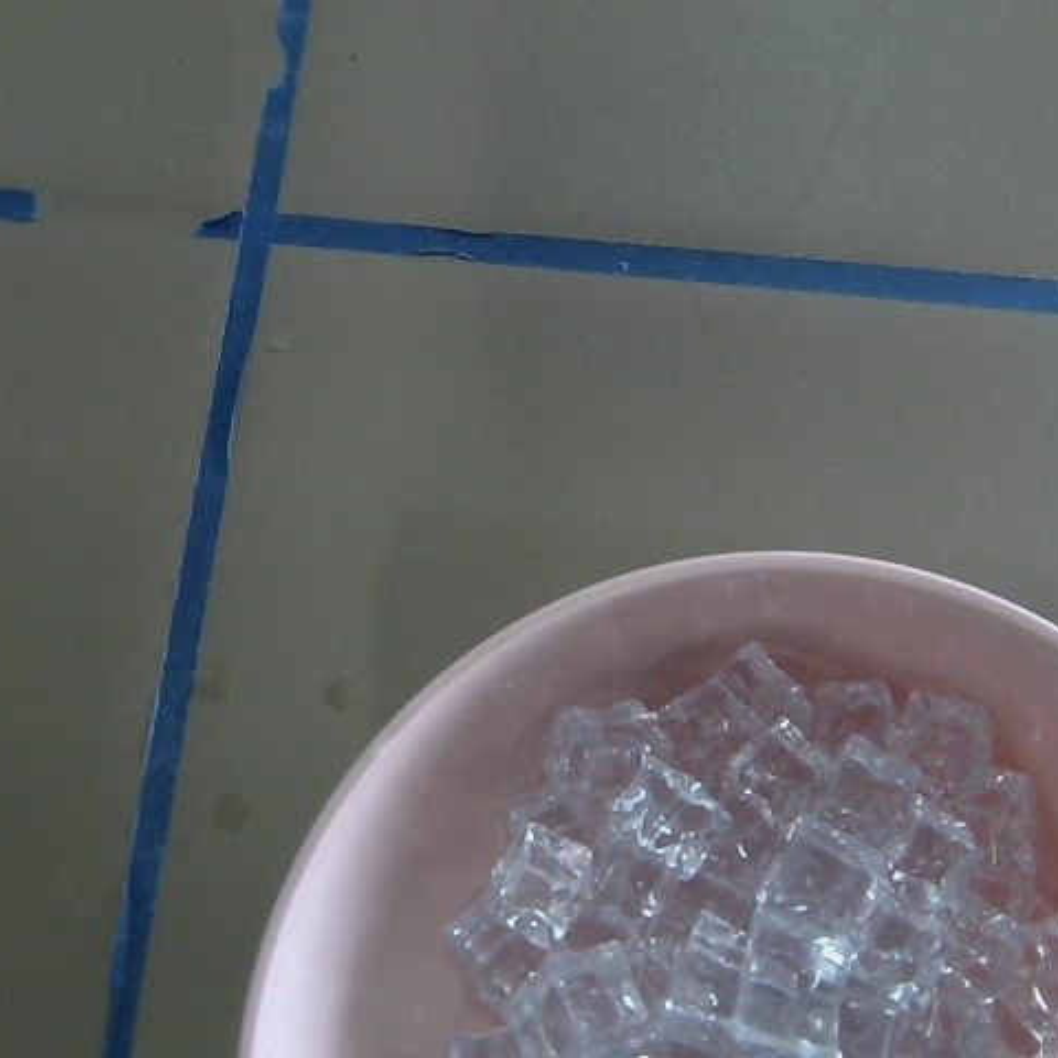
**Question:** If the blue tape crossing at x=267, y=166 were picked up and set down at the ice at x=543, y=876, which way would it have moved across the image: left or right?
**Answer:** right

**Question:** Given a 10mm finger opening, is the ice narrow enough?
**Answer:** no

**Question:** From the ice, which vertical direction in the image leads to the blue tape crossing? Say up or down.
**Answer:** up

